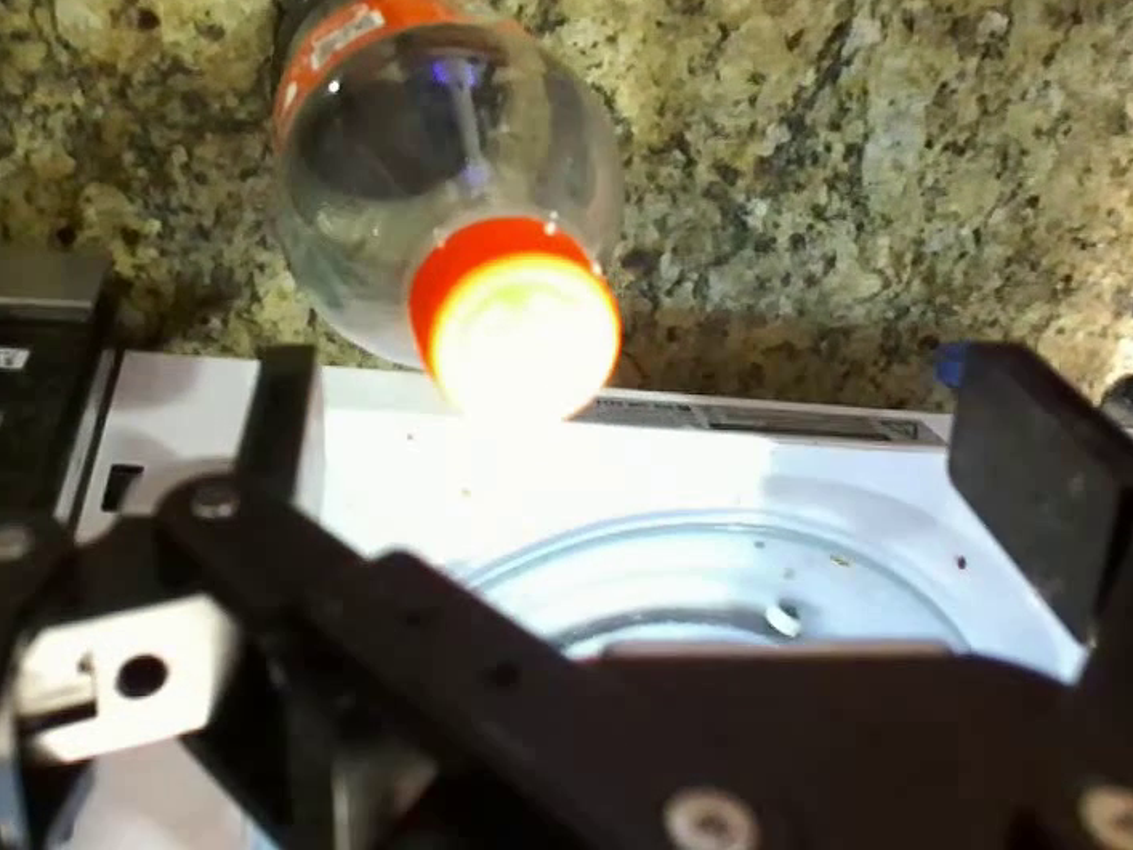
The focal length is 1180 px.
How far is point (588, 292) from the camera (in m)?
0.171
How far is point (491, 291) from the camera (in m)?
0.170
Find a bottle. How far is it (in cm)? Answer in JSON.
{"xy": [446, 130], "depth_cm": 21.3}
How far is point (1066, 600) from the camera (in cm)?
13.4
